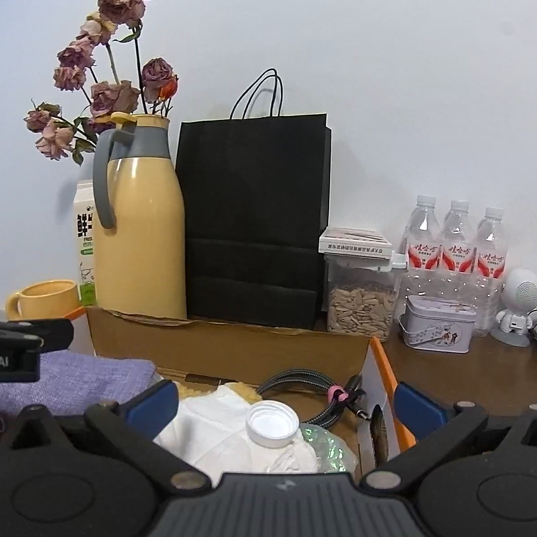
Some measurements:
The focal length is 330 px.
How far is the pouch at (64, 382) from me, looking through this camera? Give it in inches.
8.4 inches
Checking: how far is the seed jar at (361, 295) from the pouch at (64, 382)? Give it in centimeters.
38.2 centimeters
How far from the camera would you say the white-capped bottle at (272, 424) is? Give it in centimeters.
17.5 centimeters
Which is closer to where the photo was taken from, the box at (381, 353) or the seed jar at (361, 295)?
the box
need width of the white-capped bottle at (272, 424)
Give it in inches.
1.2 inches
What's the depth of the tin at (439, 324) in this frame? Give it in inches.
17.5 inches
